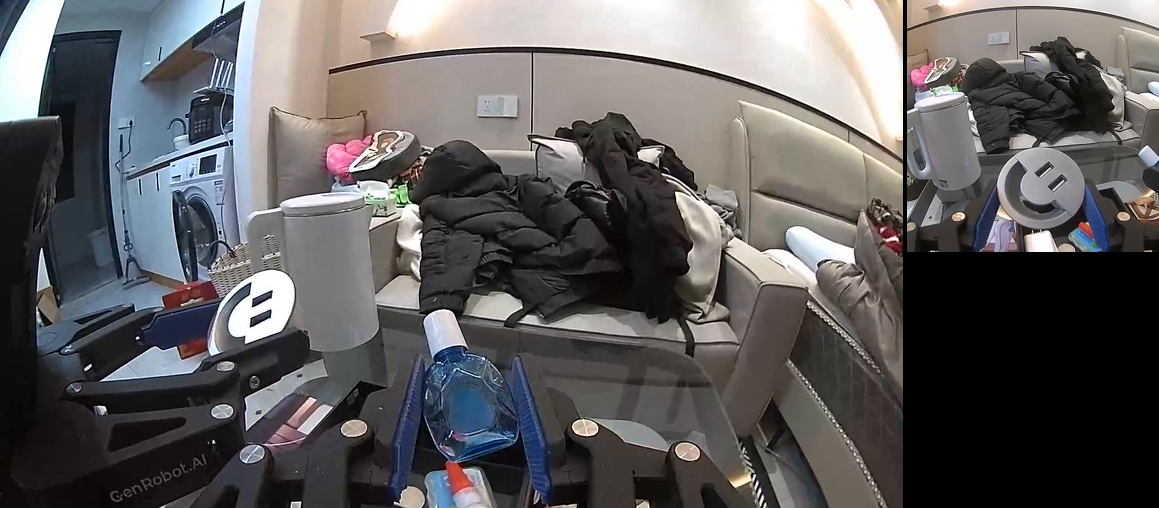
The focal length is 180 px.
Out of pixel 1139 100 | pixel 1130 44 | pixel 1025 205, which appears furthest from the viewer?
pixel 1130 44

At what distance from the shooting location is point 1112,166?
479 millimetres

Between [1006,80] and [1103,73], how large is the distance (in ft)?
1.94

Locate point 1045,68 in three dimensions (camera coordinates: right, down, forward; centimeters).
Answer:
(7.3, -35.4, 103.6)

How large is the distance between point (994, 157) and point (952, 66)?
0.88m

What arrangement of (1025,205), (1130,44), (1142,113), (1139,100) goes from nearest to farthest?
(1025,205) → (1142,113) → (1139,100) → (1130,44)

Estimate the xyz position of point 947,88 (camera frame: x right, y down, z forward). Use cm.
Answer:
(-46.9, -20.8, 87.0)

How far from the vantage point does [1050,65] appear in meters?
1.04

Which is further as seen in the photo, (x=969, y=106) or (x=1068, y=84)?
(x=969, y=106)

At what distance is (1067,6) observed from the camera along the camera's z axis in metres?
1.20

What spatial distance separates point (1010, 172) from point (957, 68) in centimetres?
122.5

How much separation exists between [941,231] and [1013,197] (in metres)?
0.05

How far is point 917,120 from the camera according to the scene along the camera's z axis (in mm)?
316

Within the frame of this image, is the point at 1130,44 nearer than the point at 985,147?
No

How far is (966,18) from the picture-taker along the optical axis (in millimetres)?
1169

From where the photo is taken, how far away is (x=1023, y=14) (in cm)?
119.7

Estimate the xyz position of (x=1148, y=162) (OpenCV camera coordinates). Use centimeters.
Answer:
(9.5, 2.9, 11.8)

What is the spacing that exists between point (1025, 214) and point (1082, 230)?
205 millimetres

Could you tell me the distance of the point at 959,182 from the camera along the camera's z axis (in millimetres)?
388

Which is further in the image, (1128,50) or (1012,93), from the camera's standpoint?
(1128,50)

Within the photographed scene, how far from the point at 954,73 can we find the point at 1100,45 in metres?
1.17

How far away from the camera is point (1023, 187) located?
4.09 inches

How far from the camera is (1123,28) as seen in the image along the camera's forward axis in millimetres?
1187
